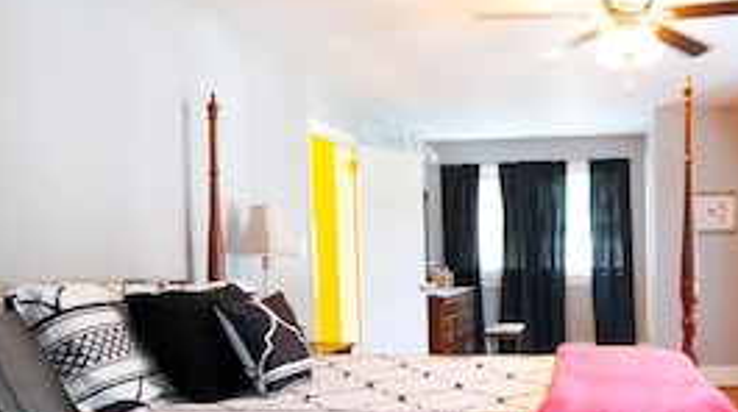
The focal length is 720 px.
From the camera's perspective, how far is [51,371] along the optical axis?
229cm

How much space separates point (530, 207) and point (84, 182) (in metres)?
5.00

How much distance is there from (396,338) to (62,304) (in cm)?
334

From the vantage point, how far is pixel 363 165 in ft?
17.8

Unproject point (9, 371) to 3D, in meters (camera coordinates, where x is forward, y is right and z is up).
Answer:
(2.28, -0.96, -0.48)

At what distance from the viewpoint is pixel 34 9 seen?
2912 mm

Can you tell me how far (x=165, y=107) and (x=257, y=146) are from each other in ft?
2.49

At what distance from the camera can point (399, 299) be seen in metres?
5.45

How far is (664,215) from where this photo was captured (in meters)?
5.48

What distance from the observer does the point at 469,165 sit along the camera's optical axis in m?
7.58

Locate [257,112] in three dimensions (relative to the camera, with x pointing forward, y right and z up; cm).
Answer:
(426, -53, 47)

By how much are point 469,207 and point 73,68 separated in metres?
4.95

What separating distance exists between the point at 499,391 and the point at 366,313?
3.07 metres

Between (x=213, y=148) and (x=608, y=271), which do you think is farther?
(x=608, y=271)

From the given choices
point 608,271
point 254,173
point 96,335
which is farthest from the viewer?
point 608,271

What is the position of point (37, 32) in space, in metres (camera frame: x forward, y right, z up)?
(2.91, -1.05, 0.55)

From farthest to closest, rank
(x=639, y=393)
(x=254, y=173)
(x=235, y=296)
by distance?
(x=254, y=173)
(x=235, y=296)
(x=639, y=393)

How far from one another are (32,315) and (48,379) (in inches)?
7.3

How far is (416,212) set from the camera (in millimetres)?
5658

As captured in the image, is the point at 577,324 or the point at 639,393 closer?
the point at 639,393

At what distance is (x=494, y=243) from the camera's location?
296 inches

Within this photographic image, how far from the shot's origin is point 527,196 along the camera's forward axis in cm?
730

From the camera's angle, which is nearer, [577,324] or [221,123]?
[221,123]
